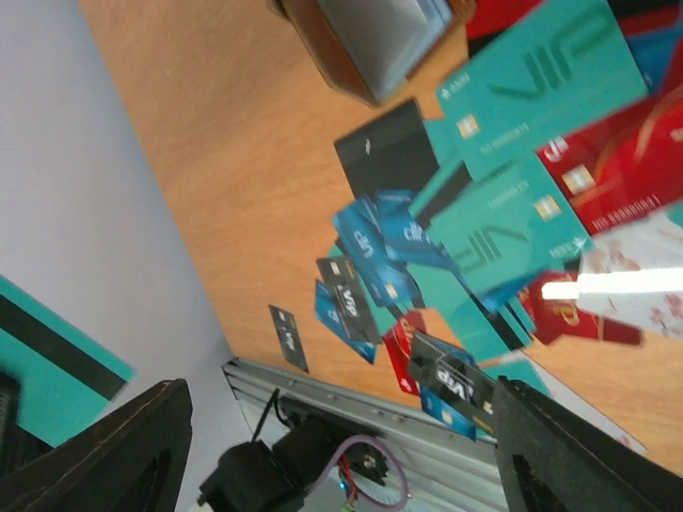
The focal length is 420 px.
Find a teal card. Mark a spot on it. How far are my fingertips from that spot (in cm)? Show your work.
Where the fingertips would meet: at (341, 401), depth: about 9.5 cm
Teal card: at (560, 69), depth: about 17.7 cm
Forward = object depth - fingertip depth = 17.7 - 9.5 = 8.2 cm
Right of the fingertips: about 9.4 cm
Down from the fingertips: about -11.2 cm
Total distance = sqrt(forward^2 + right^2 + down^2) = sqrt(8.2^2 + 9.4^2 + (-11.2)^2) = 16.8 cm
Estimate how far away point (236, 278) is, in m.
0.560
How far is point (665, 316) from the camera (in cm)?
18.9
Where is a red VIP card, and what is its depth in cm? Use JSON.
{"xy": [399, 338], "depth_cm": 34.9}
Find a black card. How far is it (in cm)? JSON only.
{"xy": [283, 319], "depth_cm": 50.4}
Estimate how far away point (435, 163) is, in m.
0.252
